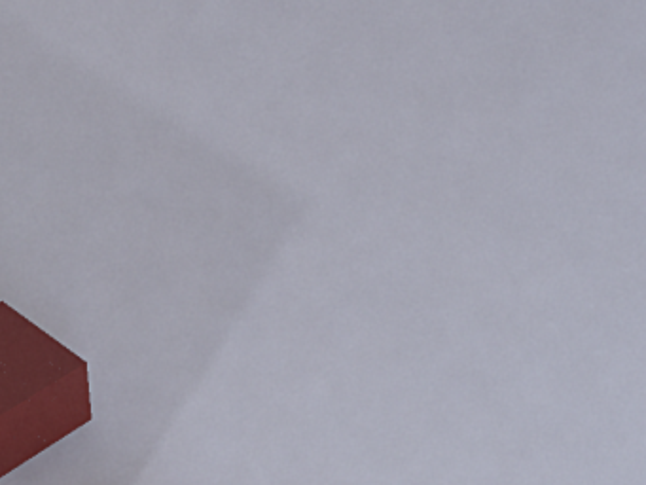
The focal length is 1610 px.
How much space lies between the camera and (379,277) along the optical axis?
0.66 m

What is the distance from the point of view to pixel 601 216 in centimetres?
69.5

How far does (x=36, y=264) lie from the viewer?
25.97 inches

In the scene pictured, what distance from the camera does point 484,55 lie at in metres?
0.80
